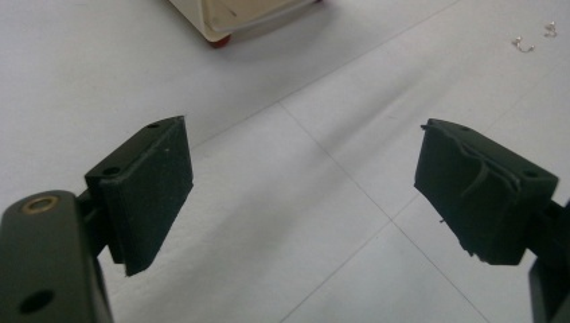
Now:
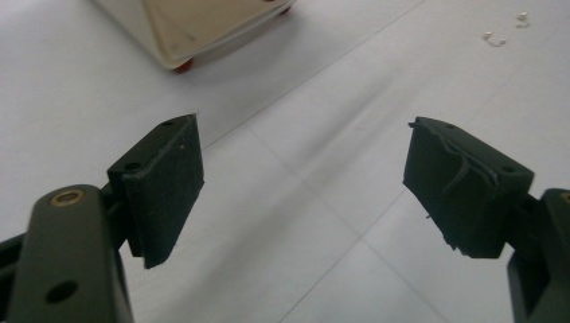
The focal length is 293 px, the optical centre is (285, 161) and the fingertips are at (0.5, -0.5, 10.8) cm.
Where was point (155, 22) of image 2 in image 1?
out of view
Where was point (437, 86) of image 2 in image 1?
[467, 84]
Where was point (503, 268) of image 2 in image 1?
[524, 274]
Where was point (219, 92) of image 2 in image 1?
[255, 69]
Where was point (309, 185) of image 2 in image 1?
[341, 167]
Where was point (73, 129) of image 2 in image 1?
[108, 92]
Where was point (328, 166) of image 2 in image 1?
[360, 150]
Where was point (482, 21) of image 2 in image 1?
[511, 27]
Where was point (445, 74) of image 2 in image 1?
[475, 74]
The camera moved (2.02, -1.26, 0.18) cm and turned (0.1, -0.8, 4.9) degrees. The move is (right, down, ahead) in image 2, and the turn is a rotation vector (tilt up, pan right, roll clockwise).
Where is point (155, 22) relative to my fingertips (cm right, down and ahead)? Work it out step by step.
Match in image 1: out of view, so can't triangulate
Estimated depth ≈ 15.4 cm
Right of the camera = (x − centre x) × depth ÷ focal length = (155 − 285) × 15.4 ÷ 293 = -6.8 cm
Down from the camera = (y − centre y) × depth ÷ focal length = (22 − 161) × 15.4 ÷ 293 = -7.3 cm
From the fingertips = (right, down, depth) − fingertips = (-6.8, -7.3, 15.4) − (0.5, -0.5, 10.8) = (-7.3, -6.8, 4.6) cm
Is that point where the fingertips would close? no
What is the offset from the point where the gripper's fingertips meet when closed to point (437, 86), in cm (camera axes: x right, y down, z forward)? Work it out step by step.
Match in image 1: (467, 84)
Lens distortion: small
Corrected for the turn = (467, 84) rotated by (-0.1, 0.8, -4.9) degrees = (465, 68)
Disparity in x = 465 − 437 = 28 px
Pixels from centre = 465 − 285 = 180 px
Depth = (focal length × move right − pixels from centre × move ahead) ÷ disparity = (293 × 2.02 − 180 × 0.18) ÷ 28 = (591.86 − 32.4) ÷ 28 = 559.46 ÷ 28 = 20.0 cm
Right of the camera = (x − centre x) × depth ÷ focal length = (437 − 285) × 20.0 ÷ 293 = 10.4 cm
Down from the camera = (y − centre y) × depth ÷ focal length = (86 − 161) × 20.0 ÷ 293 = -5.1 cm
From the fingertips = (right, down, depth) − fingertips = (10.4, -5.1, 20.0) − (0.5, -0.5, 10.8) = (9.9, -4.6, 9.2) cm
Is that point where the fingertips would close? no
